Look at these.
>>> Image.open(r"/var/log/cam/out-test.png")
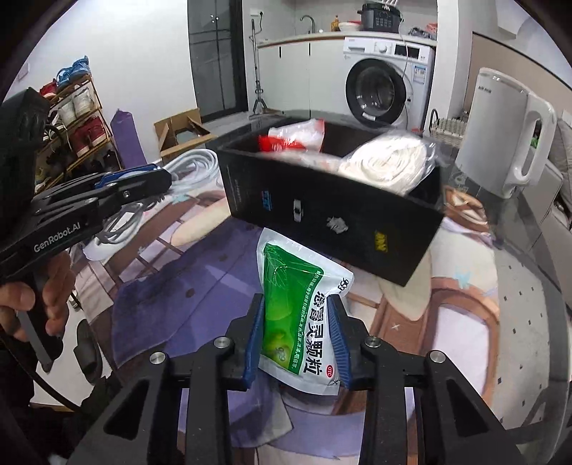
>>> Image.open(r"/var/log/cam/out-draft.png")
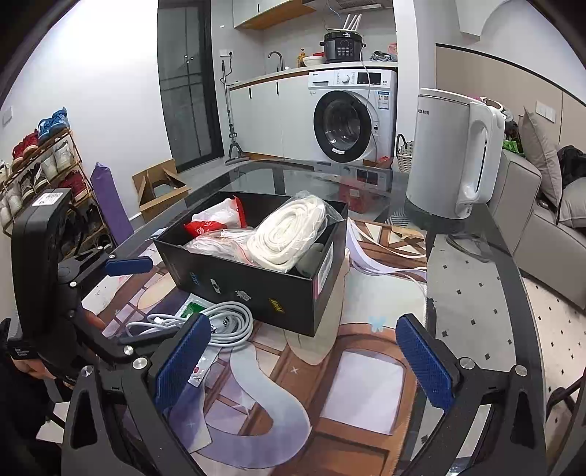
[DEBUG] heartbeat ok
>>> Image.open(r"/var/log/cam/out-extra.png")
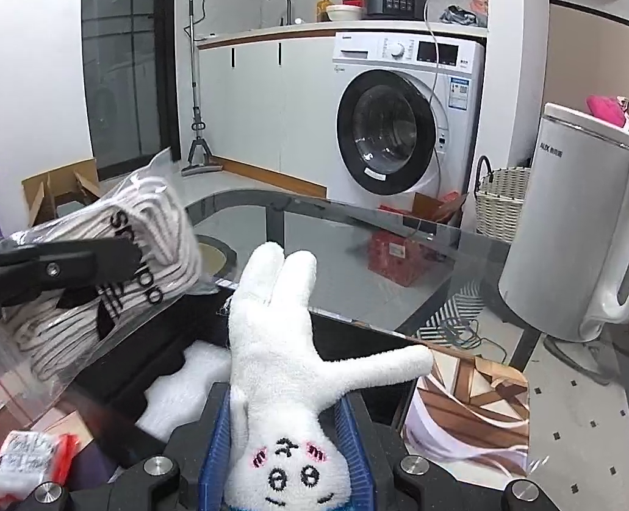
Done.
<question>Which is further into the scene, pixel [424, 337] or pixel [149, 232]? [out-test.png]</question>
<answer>Pixel [149, 232]</answer>
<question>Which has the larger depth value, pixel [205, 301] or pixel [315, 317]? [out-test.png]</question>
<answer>Pixel [205, 301]</answer>
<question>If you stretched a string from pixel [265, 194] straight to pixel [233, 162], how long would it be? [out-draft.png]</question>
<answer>2.285 metres</answer>
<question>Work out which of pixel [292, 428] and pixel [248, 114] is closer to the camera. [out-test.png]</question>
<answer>Pixel [292, 428]</answer>
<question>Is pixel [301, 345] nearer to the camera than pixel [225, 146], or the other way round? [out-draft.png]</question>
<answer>Pixel [301, 345]</answer>
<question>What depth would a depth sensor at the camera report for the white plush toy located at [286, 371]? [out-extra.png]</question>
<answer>0.111 metres</answer>
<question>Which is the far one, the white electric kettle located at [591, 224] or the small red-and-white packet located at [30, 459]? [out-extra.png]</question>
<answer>The white electric kettle</answer>
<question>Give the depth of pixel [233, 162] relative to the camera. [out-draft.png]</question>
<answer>2.216 metres</answer>
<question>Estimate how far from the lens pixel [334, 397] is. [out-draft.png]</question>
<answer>0.146 metres</answer>
